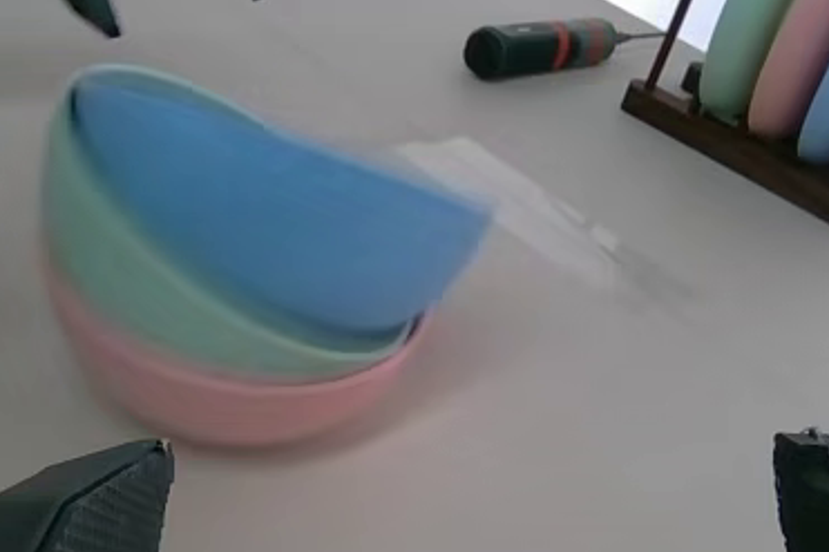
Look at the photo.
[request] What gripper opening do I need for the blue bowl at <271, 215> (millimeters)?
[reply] approximately 49 millimeters
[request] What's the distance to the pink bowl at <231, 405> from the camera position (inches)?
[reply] approximately 11 inches
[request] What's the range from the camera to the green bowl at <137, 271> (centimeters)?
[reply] approximately 25 centimeters
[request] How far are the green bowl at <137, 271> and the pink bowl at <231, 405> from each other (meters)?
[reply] approximately 0.05 meters
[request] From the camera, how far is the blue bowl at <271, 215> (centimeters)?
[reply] approximately 25 centimeters
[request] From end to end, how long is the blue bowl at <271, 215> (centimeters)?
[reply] approximately 12 centimeters
